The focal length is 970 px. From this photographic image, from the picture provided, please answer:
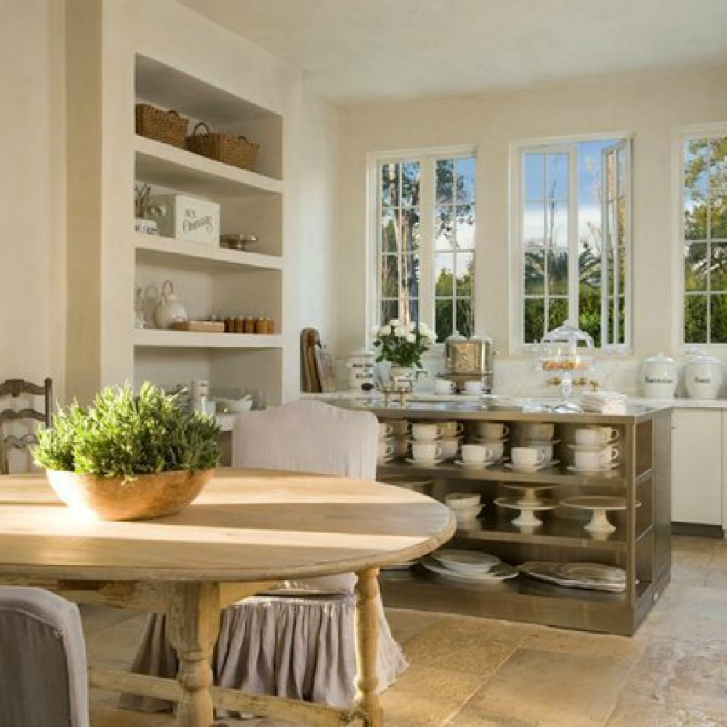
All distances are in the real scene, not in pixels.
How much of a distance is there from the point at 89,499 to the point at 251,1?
3.68 metres

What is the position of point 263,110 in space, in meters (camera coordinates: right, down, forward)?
(-0.58, -1.47, 5.63)

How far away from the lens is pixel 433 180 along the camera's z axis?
272 inches

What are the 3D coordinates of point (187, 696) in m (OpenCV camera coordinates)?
(-0.34, 0.64, 1.87)

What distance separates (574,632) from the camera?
12.0 feet

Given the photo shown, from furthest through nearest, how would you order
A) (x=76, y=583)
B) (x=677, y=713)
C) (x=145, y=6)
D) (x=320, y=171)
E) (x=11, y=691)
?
(x=320, y=171)
(x=145, y=6)
(x=677, y=713)
(x=76, y=583)
(x=11, y=691)

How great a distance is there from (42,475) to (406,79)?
4494 millimetres

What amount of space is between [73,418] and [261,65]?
4.09 meters

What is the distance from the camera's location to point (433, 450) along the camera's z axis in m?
3.96

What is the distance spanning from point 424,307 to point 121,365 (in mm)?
2987

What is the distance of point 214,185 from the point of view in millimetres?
5465

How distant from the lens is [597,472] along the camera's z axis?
3.70 metres

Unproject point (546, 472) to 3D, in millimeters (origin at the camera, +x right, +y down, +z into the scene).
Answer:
(712, 426, 3768)

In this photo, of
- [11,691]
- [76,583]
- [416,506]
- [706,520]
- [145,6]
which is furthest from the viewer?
[706,520]

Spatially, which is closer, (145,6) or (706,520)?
(145,6)

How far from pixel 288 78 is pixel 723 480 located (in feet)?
11.5

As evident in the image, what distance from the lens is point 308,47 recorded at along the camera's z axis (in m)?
5.64

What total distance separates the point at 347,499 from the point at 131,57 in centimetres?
304

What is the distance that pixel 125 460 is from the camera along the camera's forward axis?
183 cm

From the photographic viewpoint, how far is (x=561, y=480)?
370 centimetres

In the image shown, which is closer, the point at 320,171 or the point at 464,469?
the point at 464,469

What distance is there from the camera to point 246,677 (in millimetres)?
2809

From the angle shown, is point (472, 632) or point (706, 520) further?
point (706, 520)
